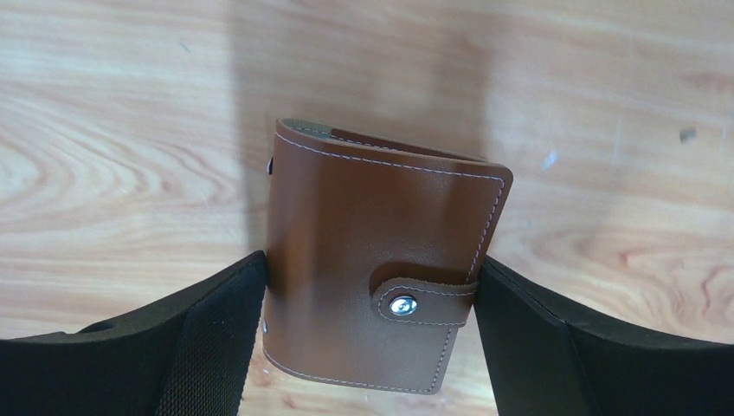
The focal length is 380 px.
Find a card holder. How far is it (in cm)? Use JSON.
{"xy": [386, 205], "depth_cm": 11.1}
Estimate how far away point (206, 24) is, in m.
0.11
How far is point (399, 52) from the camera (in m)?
0.12
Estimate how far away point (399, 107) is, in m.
0.12
